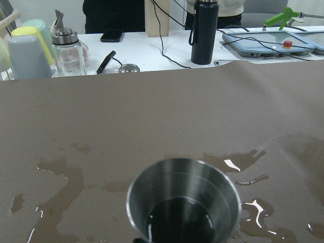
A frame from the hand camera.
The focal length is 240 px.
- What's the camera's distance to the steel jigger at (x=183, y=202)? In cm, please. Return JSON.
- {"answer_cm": 17.9}
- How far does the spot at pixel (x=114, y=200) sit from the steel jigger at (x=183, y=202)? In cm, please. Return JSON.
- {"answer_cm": 8.5}
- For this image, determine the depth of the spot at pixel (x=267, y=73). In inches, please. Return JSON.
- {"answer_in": 19.1}
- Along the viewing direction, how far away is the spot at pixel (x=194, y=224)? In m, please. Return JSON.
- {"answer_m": 0.171}
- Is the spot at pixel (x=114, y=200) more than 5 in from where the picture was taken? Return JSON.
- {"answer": true}
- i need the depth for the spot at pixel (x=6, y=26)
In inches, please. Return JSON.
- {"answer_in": 21.0}
